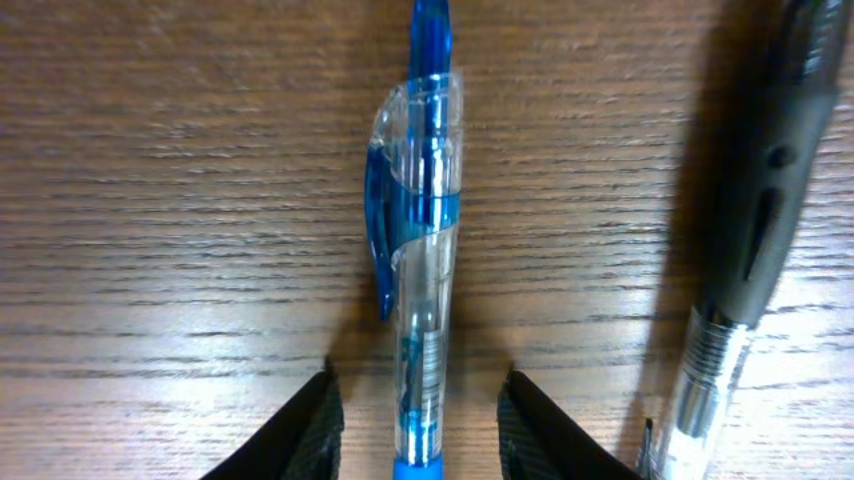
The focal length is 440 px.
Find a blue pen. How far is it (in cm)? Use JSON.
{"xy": [414, 172], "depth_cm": 6.8}
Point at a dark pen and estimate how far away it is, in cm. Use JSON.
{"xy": [787, 115], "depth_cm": 6.3}
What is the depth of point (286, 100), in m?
0.071
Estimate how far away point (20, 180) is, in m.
0.078
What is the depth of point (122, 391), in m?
0.099
